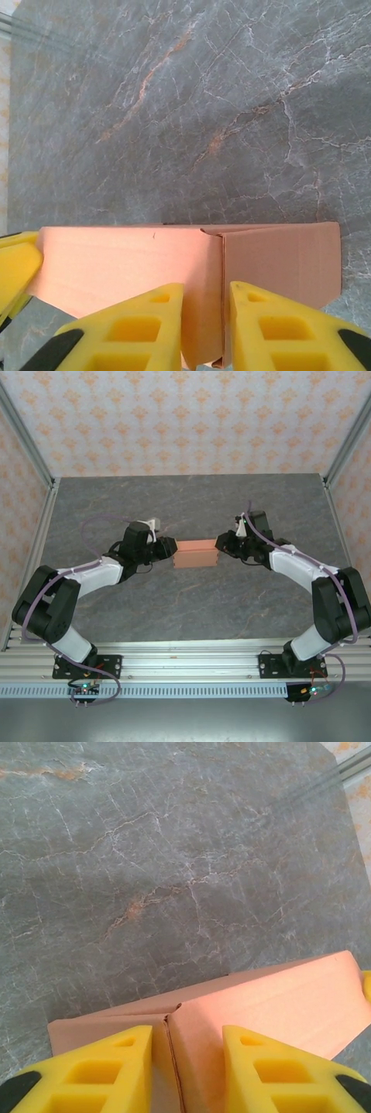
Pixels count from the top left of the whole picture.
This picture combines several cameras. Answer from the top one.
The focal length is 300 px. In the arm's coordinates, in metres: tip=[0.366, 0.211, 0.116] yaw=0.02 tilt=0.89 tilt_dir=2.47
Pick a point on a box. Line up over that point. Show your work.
Box: at (114, 259)
Going straight down, the gripper lands at: (211, 296)
Error right in the image ≈ -0.053 m
Error up in the image ≈ 0.006 m
Image right, in the arm's axes = (cos(yaw), sin(yaw)) = (cos(0.02), sin(0.02)) = (1.000, 0.020)
Image up, in the arm's axes = (-sin(yaw), cos(yaw)) = (-0.020, 1.000)
Move = error right × image right + error up × image up = -0.053 × (1.000, 0.020) + 0.006 × (-0.020, 1.000) = (-0.053, 0.005) m
Goal = tip + move = (0.366, 0.211) + (-0.053, 0.005) = (0.313, 0.216) m
Distance to move = √((-0.053)² + 0.005²) = 0.053 m
Already lined up (within 0.02 m)? 0.053 ≥ 0.02, so no
